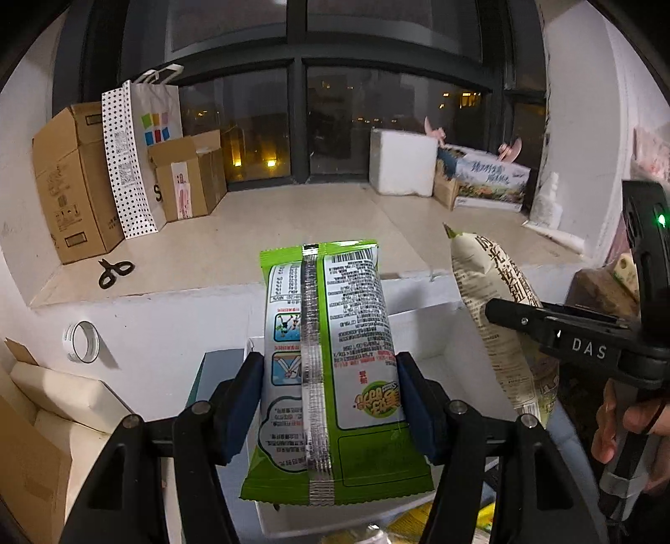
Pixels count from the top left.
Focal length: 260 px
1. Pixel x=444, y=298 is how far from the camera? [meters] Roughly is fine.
Its depth is about 0.39 meters.
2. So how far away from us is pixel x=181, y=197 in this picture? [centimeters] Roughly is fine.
That's 52 centimeters.
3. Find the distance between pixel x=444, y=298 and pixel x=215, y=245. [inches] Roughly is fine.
It's about 16 inches.
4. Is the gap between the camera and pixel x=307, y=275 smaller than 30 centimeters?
yes
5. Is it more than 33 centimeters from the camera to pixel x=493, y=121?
yes
